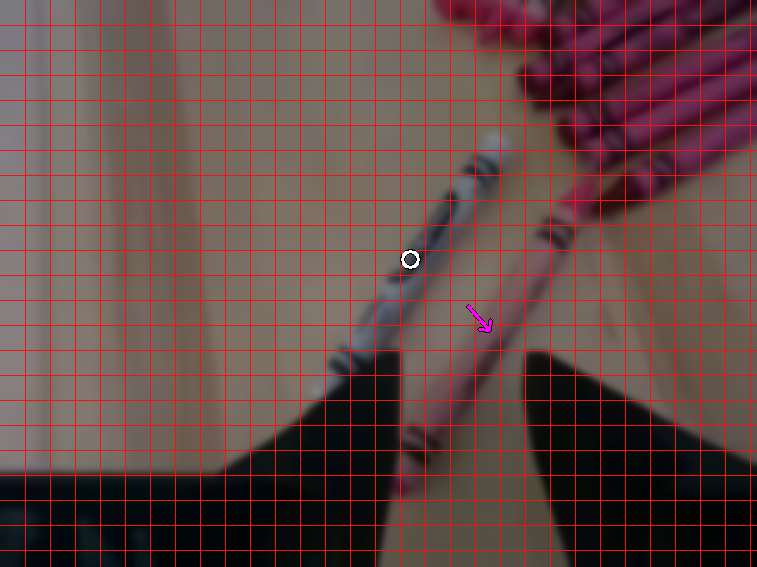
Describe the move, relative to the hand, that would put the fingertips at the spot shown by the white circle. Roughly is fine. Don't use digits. one centimetre to the left, two centimetres up, three centimetres forward
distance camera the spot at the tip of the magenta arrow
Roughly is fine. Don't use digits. twelve centimetres
